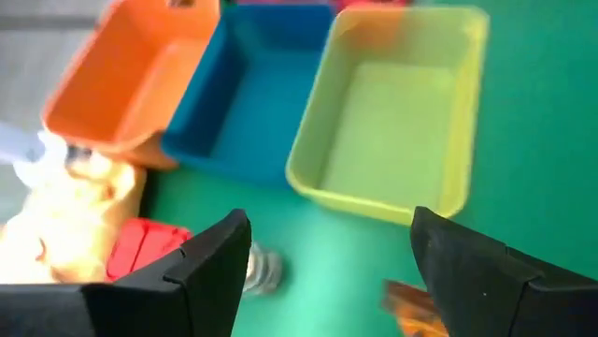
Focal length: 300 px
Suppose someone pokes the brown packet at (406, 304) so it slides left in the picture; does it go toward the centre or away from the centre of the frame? toward the centre
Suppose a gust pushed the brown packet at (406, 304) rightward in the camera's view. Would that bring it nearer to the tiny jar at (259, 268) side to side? no
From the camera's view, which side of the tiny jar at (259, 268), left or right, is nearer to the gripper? right
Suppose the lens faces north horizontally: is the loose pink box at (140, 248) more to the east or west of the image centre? west
